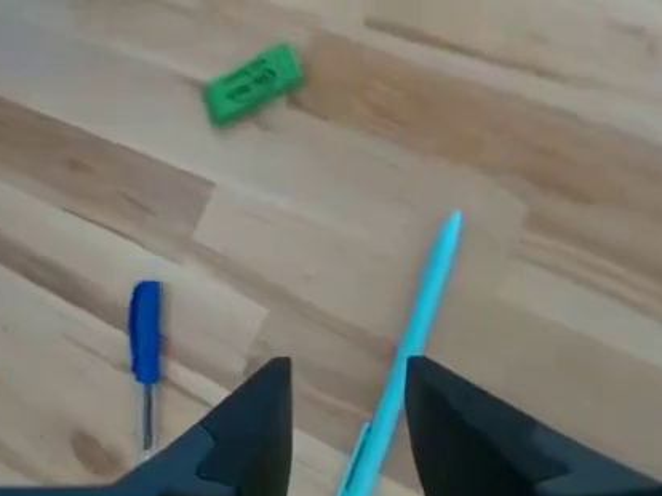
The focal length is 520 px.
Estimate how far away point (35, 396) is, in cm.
28.1
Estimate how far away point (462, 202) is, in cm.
21.6
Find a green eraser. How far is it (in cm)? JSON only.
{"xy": [240, 90], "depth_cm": 24.4}
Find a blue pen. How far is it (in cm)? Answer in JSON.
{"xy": [379, 429], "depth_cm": 22.3}
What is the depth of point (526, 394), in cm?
20.6
